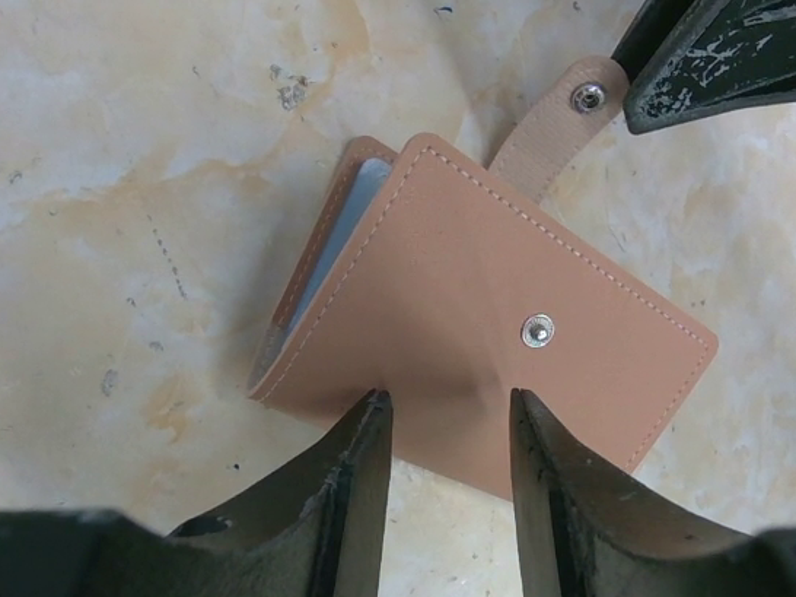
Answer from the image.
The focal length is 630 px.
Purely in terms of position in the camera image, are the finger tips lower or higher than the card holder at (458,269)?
In the camera image, the finger tips appear lower than the card holder at (458,269).

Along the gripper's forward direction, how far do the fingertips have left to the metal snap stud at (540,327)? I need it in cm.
2.1 cm in the pointing direction.

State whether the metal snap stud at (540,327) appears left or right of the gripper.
Right, no doubt.

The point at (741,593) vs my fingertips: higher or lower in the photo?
In the photo, the point at (741,593) appears lower than the fingertips.

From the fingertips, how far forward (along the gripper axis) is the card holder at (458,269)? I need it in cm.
I'd say 2.5 cm.

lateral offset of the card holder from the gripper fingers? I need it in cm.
Should be 0.2 cm right.

